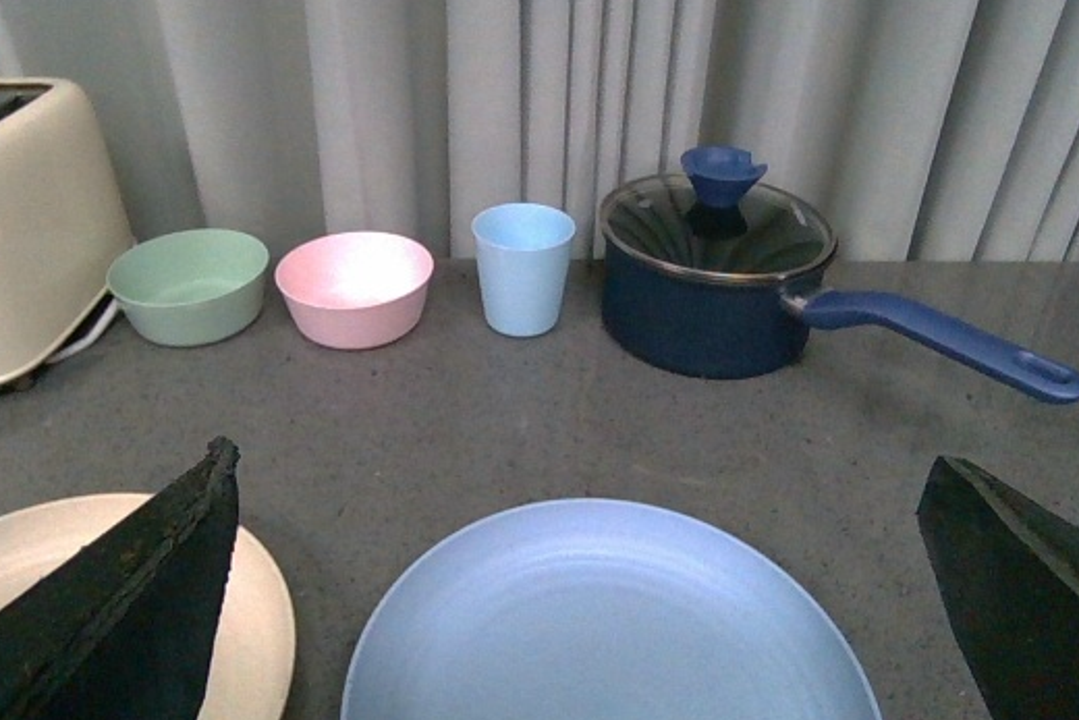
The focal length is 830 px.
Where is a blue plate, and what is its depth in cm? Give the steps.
Location: (611, 646)
Opposite edges: (360, 640), (845, 640)
Size in pixels = 845 − 360 = 485 px
Real size ≈ 21.7 cm
Distance = focal length × real size ÷ size in pixels = 830 × 21.7 ÷ 485 = 37.1 cm
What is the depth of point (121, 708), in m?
0.07
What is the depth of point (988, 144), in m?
0.67
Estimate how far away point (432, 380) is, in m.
0.57
